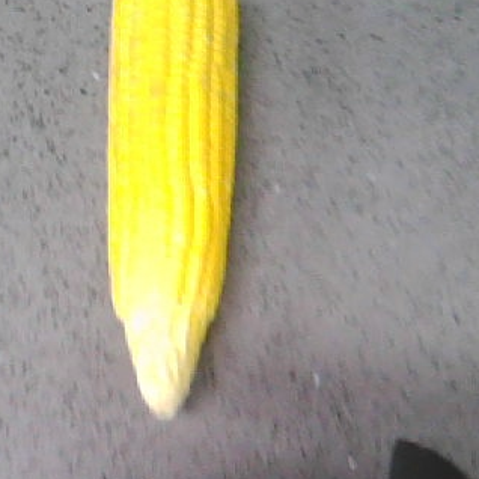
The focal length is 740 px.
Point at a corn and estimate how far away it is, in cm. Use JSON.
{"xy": [175, 26], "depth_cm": 27.6}
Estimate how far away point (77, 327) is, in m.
0.291
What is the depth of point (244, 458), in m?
0.274
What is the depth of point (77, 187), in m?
0.309
